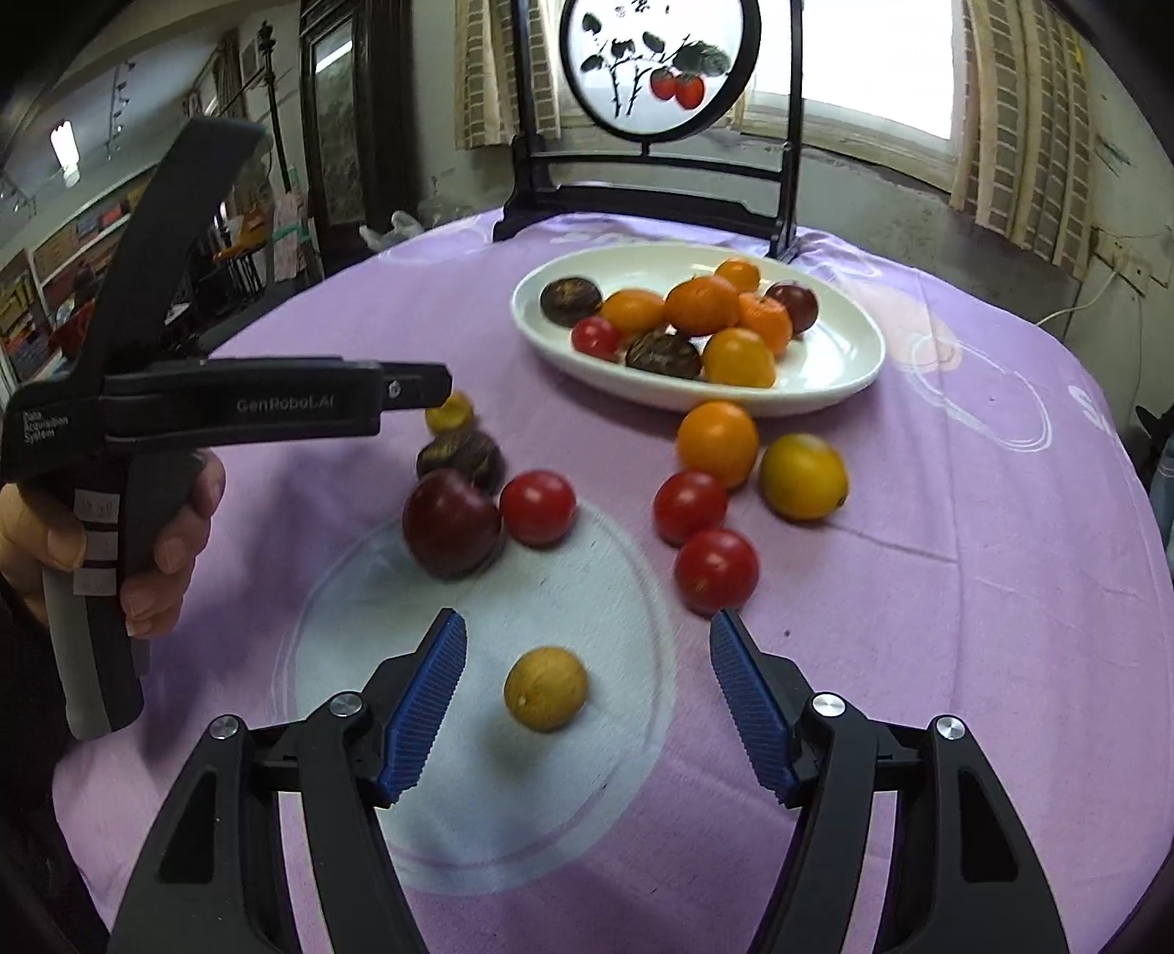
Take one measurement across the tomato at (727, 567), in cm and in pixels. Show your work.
Real span ≈ 3.0 cm
Opposite edges: (675, 582), (757, 559)
Span in pixels = √((757 − 675)² + (582 − 559)²) = 85 px
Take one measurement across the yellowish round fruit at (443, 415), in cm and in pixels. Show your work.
Real span ≈ 2.6 cm
Opposite edges: (426, 424), (471, 402)
Span in pixels = √((471 − 426)² + (424 − 402)²) = 50 px
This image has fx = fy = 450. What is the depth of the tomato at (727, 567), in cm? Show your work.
Distance from the camera = focal length × real span ÷ span in pixels = 450 × 3.0 ÷ 85 = 15.9 cm
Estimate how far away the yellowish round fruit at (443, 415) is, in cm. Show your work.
Distance from the camera = focal length × real span ÷ span in pixels = 450 × 2.6 ÷ 50 = 23.4 cm
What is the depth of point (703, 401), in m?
0.20
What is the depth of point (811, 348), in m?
0.28
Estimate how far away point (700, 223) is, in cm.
43.1
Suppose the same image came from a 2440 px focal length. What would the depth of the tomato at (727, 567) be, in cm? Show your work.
Distance from the camera = focal length × real span ÷ span in pixels = 2440 × 3.0 ÷ 85 = 86.1 cm
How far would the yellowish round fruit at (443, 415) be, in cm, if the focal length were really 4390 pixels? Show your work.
Distance from the camera = focal length × real span ÷ span in pixels = 4390 × 2.6 ÷ 50 = 228.3 cm
